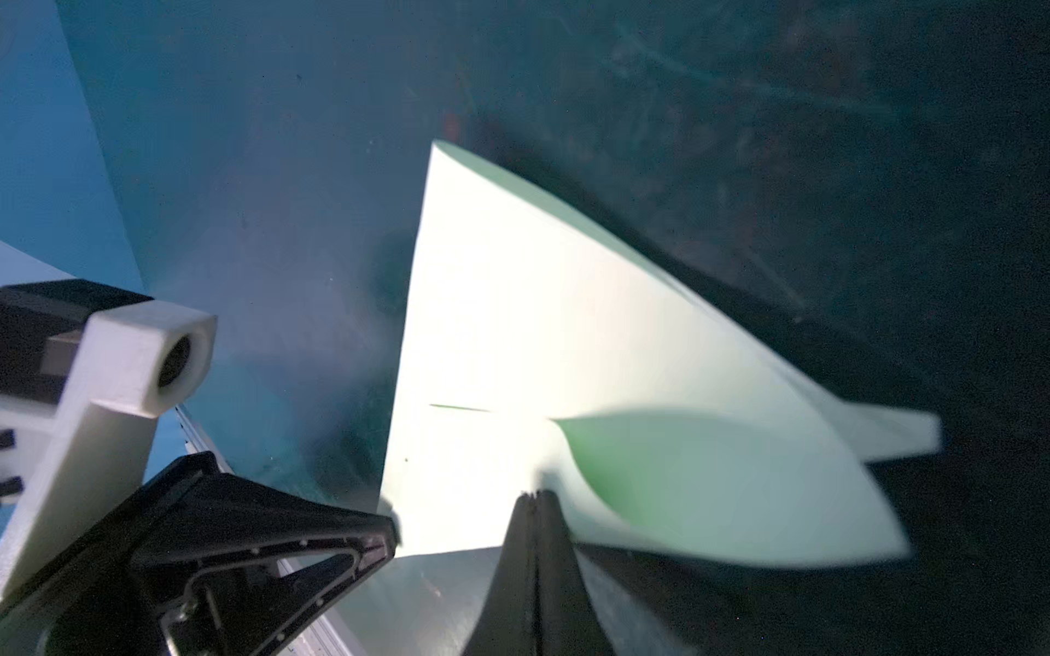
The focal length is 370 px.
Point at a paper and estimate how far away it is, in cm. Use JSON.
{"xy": [555, 335], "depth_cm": 7.6}
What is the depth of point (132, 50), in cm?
23.9
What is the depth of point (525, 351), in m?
0.08
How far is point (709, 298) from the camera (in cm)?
6.0
